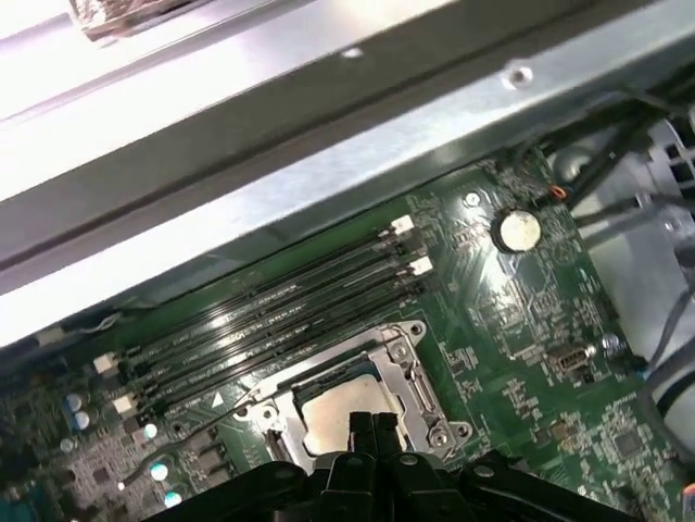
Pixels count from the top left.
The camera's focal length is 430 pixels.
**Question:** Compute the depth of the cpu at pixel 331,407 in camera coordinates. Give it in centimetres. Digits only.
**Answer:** 20.3

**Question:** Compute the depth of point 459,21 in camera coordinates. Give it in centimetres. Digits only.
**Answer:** 6.3

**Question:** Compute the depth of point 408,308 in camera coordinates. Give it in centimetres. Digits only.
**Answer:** 21.3

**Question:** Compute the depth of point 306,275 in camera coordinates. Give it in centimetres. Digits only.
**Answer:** 20.9

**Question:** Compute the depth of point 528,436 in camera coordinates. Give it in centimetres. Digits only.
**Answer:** 21.5

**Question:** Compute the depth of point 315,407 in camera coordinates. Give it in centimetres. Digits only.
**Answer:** 20.3

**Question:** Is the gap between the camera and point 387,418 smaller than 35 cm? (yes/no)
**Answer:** Yes

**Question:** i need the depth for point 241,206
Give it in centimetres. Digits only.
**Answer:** 6.2

